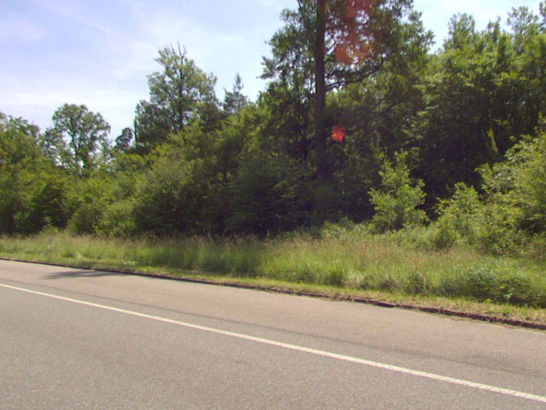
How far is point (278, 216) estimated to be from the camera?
25.2 metres

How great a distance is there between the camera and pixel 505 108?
27769mm

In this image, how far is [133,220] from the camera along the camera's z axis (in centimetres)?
3169

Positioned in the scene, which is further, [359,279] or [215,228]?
[215,228]

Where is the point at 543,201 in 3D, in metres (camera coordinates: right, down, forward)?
(7.57, -0.08, 13.78)

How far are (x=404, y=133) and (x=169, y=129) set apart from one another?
147 feet

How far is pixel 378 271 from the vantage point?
13674 mm

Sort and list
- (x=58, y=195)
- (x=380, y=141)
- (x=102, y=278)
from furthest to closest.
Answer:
(x=58, y=195), (x=380, y=141), (x=102, y=278)

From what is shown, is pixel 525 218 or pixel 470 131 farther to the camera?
pixel 470 131

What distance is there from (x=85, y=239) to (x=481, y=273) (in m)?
27.5

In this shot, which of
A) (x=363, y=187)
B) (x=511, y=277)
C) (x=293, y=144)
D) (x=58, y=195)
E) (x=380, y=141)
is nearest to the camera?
(x=511, y=277)

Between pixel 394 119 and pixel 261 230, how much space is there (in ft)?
42.5

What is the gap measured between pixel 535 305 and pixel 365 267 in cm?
494

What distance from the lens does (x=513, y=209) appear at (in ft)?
56.7

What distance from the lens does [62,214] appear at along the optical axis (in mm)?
42980

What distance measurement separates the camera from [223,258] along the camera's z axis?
18580mm

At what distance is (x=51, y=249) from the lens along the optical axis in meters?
29.8

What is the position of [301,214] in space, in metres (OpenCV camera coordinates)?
(1.34, 0.46, 23.92)

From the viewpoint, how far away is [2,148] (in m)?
43.7

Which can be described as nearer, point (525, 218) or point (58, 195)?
point (525, 218)

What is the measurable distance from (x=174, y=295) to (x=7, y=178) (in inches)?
1466

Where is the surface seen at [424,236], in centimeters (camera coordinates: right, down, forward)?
(541, 110, 1788)

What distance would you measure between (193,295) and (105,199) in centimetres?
2727
